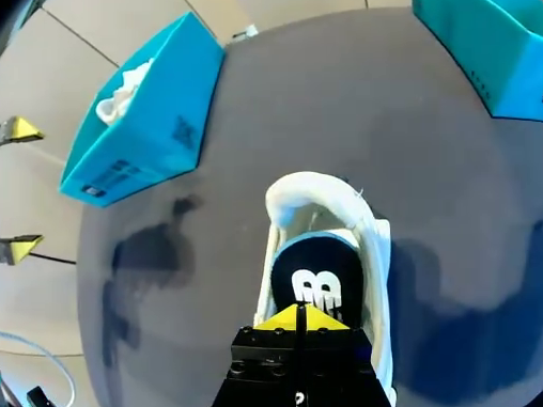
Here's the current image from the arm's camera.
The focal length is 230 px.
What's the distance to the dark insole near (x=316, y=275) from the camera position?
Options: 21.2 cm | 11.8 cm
11.8 cm
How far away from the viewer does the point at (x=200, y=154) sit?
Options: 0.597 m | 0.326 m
0.326 m
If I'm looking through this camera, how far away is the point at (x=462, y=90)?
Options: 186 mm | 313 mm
186 mm
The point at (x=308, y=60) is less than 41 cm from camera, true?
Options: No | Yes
Yes
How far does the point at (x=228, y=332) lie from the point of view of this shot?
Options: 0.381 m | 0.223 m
0.223 m
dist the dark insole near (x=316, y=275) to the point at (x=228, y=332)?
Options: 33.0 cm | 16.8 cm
16.8 cm
